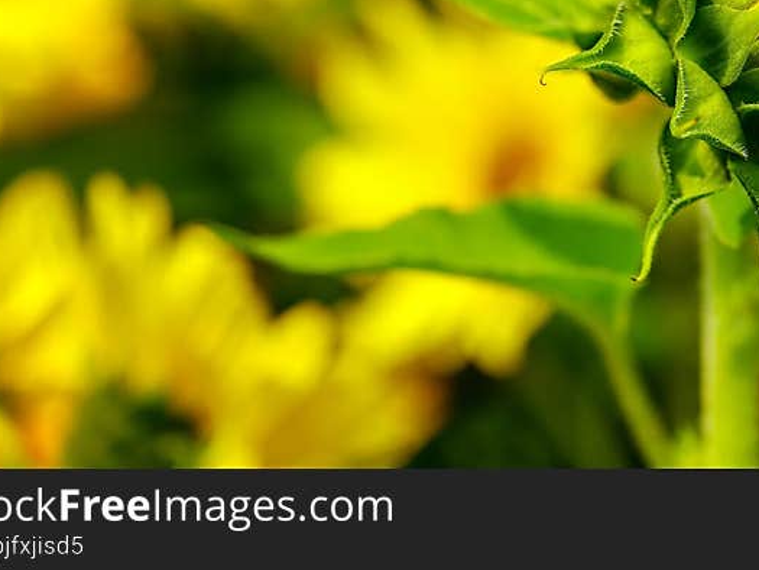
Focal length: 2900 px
Give the depth of the green leaf @ (487, 251) relative to the camera. Report lengths in centimetres. Leave out the unit.
41.1

